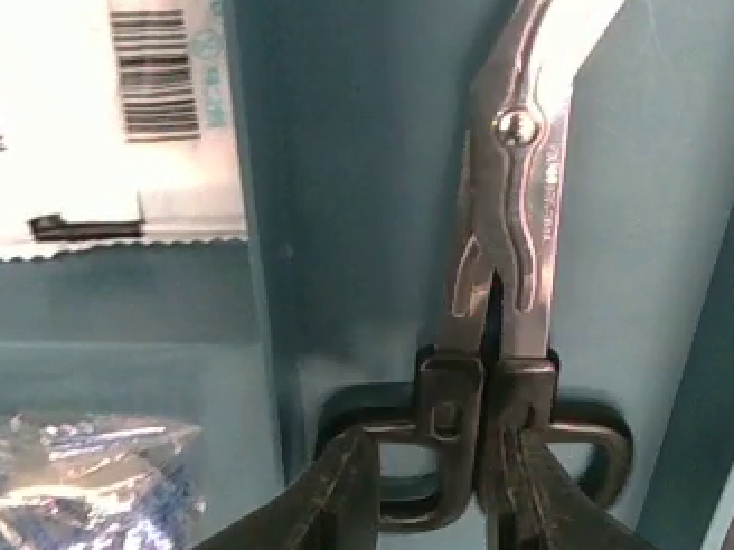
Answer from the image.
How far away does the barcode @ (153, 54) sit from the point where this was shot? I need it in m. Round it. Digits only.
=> 0.12
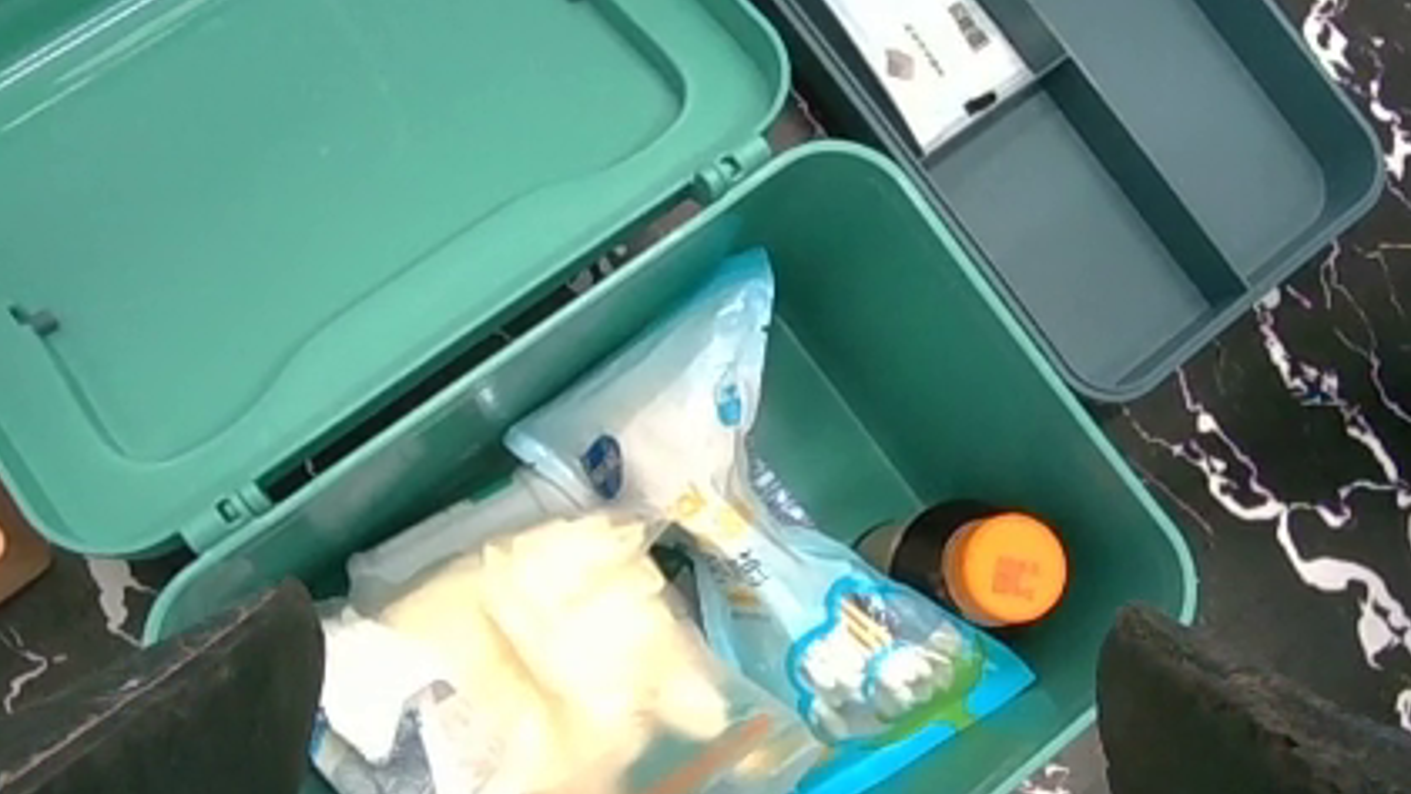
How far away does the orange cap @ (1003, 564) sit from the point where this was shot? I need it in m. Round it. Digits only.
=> 0.34
